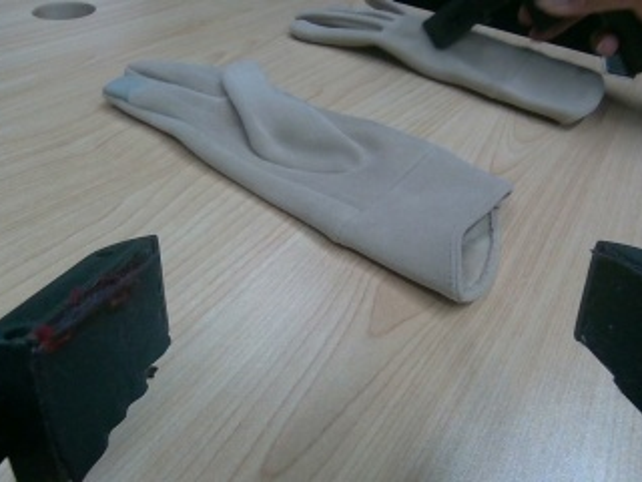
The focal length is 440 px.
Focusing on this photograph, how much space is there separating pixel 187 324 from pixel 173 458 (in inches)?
1.82

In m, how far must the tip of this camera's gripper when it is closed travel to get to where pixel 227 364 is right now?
0.064

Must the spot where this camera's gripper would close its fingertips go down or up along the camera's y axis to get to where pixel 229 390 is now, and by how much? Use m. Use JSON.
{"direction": "down", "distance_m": 0.040}

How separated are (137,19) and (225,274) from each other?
313 mm

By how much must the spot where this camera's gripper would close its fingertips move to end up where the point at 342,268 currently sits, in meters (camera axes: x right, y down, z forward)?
(-0.003, 0.004, 0.067)

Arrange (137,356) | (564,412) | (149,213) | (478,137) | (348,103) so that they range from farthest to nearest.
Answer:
(348,103), (478,137), (149,213), (564,412), (137,356)

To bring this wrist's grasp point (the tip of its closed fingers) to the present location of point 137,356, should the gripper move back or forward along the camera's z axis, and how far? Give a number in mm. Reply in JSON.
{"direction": "back", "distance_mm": 35}

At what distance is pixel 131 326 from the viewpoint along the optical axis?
7.5 centimetres

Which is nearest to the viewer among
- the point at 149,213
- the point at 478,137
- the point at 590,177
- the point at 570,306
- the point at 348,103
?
the point at 570,306

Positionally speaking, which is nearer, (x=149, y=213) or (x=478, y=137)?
(x=149, y=213)

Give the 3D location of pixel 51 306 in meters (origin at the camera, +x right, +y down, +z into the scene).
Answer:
(-0.038, 0.009, 0.062)

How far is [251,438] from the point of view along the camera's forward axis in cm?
12.9

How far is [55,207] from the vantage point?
0.198 meters

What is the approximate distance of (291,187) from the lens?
0.214 meters

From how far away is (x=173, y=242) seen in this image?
0.611ft

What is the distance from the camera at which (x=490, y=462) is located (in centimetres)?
12.7

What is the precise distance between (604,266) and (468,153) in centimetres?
18.0

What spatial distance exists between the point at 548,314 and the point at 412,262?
0.057m

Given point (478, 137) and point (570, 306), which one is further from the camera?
point (478, 137)

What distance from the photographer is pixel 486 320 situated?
164 mm

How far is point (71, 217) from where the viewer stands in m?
0.194

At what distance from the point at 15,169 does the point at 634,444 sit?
0.281 m

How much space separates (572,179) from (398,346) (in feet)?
0.507

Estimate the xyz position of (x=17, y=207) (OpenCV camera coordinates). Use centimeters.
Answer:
(-13.6, -1.5, 19.7)

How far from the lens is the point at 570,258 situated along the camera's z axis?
0.627ft

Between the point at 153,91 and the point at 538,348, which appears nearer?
the point at 538,348

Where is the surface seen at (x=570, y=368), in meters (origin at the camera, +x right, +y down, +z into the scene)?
(0.088, 0.045, 0.151)
